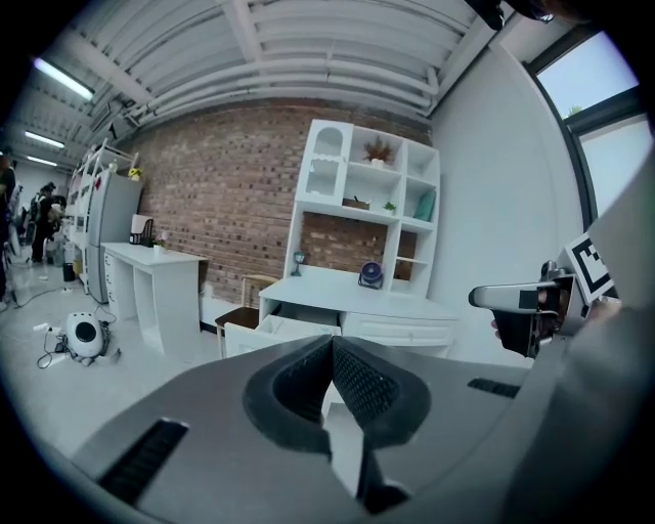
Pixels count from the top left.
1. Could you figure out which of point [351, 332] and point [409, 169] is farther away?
point [409, 169]
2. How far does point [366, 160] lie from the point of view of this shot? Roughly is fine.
roughly 1.05 metres
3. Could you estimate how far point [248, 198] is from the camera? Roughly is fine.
roughly 1.22 metres
